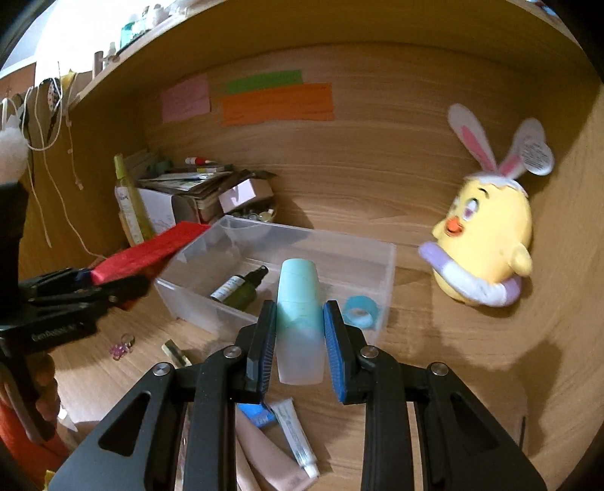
> Using depth, how far is the surface at [281, 345] from the surface at [181, 94], in inches?
20.3
> does the surface at [281, 345] sit further than 6 inches away from the lens
(Y/N)
N
> Checking: how far is the surface at [301, 361] from my camera right now, in inches?
4.2
> Which of the two, the surface at [391, 133] or the surface at [362, 385], is further from the camera?
surface at [391, 133]
> Tell me: the surface at [181, 94] or the surface at [457, 100], which is nearer the camera?
surface at [457, 100]
> What's the camera depth reading for the surface at [314, 224], in inches?
17.2
> Between the surface at [301, 361] and the surface at [457, 100], how far is it, in inches?
15.1
